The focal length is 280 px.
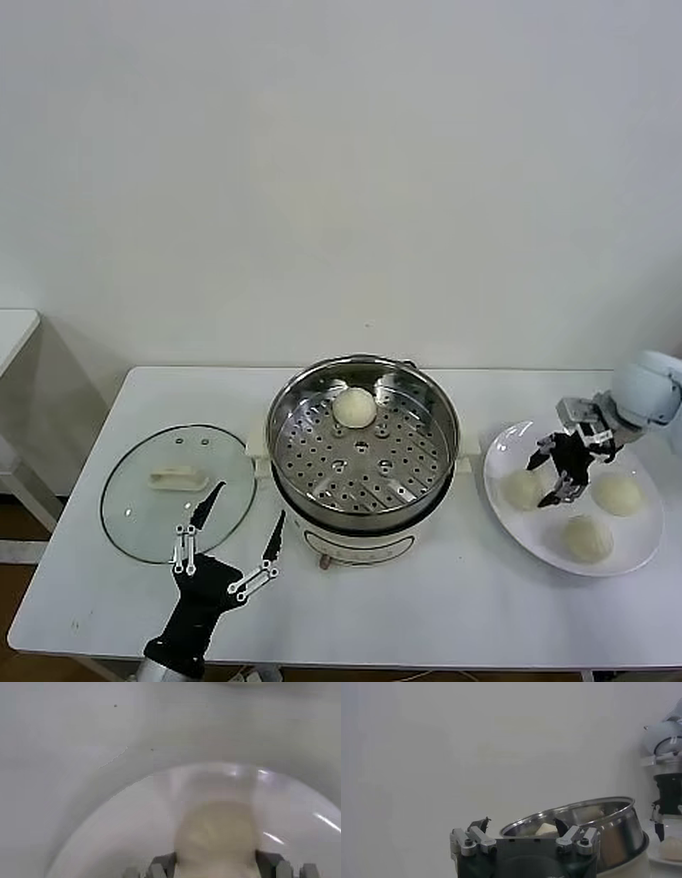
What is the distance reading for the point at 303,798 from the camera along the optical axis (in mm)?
259

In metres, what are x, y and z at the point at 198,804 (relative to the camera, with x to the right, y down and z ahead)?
(0.027, 0.024, 0.269)

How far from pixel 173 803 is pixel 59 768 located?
0.122 metres

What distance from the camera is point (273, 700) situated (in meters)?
0.306

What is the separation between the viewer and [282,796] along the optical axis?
262mm

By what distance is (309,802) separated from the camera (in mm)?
258

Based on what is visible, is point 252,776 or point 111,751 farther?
point 111,751

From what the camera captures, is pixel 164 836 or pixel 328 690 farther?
pixel 328 690

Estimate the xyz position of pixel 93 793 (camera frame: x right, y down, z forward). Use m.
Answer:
(-0.076, 0.014, 0.296)

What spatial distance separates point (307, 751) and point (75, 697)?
0.253 meters

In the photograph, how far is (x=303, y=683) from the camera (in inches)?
12.13

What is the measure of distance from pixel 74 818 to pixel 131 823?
6.0 centimetres

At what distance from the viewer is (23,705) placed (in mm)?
321

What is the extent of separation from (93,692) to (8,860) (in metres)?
0.186

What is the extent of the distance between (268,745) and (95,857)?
0.671ft

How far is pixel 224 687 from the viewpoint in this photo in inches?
12.30

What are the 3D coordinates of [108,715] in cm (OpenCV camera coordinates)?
(-6.3, -6.7, 31.4)

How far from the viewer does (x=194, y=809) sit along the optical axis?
0.269 meters

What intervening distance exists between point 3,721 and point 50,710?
1.85 inches

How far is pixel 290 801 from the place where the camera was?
261mm

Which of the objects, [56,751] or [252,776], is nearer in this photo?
[252,776]
